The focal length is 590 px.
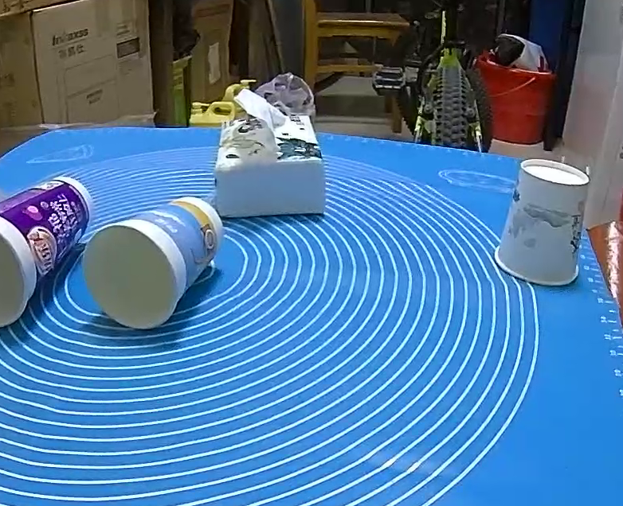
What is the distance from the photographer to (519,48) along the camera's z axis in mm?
2047

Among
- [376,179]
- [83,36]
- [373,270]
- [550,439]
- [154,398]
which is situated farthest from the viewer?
[83,36]

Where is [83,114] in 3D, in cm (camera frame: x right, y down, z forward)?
(-49.6, -32.5, 123.1)

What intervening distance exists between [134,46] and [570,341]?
1282 millimetres

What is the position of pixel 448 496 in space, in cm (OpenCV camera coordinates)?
(6.2, 10.8, 24.8)

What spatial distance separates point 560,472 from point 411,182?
0.360 meters

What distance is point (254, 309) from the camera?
381mm

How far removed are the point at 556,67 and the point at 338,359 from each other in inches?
82.95

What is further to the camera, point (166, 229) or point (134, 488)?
point (166, 229)

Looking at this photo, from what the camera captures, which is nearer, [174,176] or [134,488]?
[134,488]

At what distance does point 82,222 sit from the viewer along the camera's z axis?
0.437 m

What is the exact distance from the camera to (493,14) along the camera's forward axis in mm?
2504

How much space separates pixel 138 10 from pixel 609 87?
1.176 m

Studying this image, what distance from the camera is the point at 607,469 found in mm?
259

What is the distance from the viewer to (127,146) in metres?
0.688

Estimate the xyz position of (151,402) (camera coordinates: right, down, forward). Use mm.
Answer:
(-86, 77, 303)

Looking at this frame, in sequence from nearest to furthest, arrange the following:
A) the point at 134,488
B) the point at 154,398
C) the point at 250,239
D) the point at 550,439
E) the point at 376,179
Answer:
the point at 134,488, the point at 550,439, the point at 154,398, the point at 250,239, the point at 376,179

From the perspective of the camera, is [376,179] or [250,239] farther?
[376,179]

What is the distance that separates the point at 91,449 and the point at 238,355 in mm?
103

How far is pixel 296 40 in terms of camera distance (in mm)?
2253

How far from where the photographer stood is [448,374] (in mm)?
325

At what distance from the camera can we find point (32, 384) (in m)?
0.316

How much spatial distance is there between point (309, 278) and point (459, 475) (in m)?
0.190
